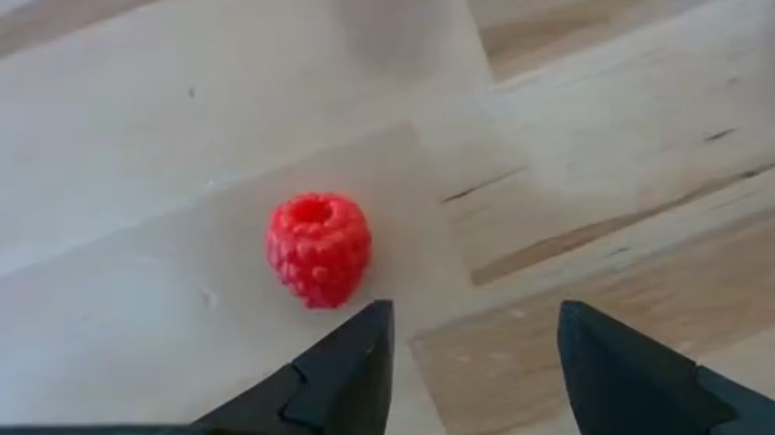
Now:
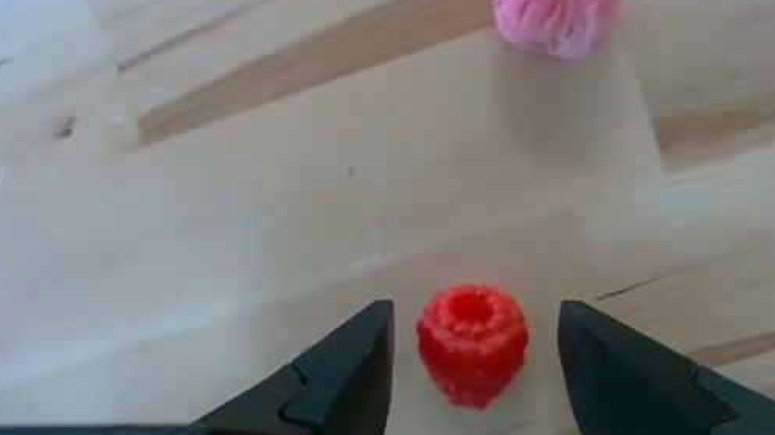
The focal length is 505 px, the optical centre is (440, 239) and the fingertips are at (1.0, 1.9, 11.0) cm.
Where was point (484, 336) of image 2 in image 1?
[322, 233]
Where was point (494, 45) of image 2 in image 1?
out of view
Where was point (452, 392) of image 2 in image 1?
[302, 293]
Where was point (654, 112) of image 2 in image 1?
[481, 21]
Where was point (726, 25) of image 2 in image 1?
out of view
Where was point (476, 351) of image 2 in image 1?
[313, 248]
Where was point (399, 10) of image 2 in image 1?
out of view
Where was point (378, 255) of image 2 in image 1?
[228, 174]
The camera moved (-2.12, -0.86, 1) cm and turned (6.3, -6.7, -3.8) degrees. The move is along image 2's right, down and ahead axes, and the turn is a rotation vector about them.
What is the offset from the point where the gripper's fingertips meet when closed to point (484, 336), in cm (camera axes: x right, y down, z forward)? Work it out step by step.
In image 1: (322, 233)
Lens distortion: small
Without the rotation = (322, 233) rotated by (-6.3, 6.7, 3.8) degrees = (381, 283)
Shift in x = 381 - 484 = -103 px
Pixels from centre = 381 - 440 = -59 px
Depth = (focal length * move right - pixels from centre * move ahead) / shift = (505 * (-2.12) - (-59) * 1) / (-103) = (-1070.6 - (-59)) / (-103) = -1011.6 / (-103) = 9.8 cm
Right of the camera = (x - centre x) * depth / focal length = (484 - 440) * 9.8 / 505 = 0.9 cm
Down from the camera = (y - centre y) * depth / focal length = (336 - 239) * 9.8 / 505 = 1.9 cm
Offset = (right, down, depth) - fingertips = (0.9, 1.9, 9.8) - (1.0, 1.9, 11.0) = (-0.1, 0.0, -1.2) cm
If I closed now, would that point be between the fingertips? yes
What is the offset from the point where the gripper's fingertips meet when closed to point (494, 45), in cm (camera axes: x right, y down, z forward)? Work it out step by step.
In image 1: out of view, so can't triangulate
Estimated depth ≈ 10.9 cm
Right of the camera = (x - centre x) * depth / focal length = (494 - 440) * 10.9 / 505 = 1.2 cm
Down from the camera = (y - centre y) * depth / focal length = (45 - 239) * 10.9 / 505 = -4.2 cm
Offset = (right, down, depth) - fingertips = (1.2, -4.2, 10.9) - (1.0, 1.9, 11.0) = (0.2, -6.1, -0.1) cm
If I closed now, would that point be between the fingertips? no
